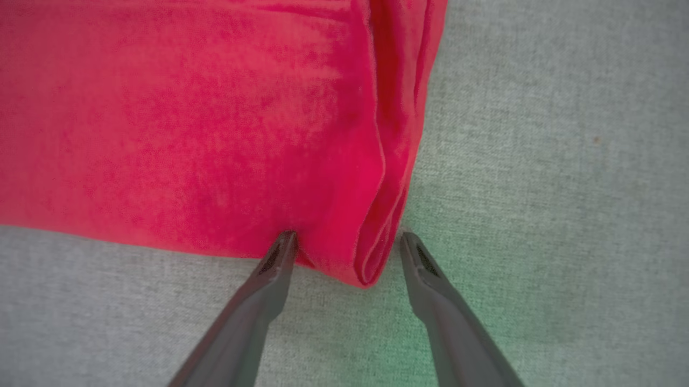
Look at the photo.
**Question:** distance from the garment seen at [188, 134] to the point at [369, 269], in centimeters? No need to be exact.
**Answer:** 8 centimeters.

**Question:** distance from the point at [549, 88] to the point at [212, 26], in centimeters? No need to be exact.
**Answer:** 13 centimeters.

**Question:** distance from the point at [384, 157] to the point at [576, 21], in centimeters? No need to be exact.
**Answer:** 10 centimeters.

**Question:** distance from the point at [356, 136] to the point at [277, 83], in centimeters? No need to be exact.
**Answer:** 3 centimeters.

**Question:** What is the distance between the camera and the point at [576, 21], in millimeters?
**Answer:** 104 millimeters.

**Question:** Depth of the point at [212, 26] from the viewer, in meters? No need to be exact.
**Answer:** 0.09 meters.

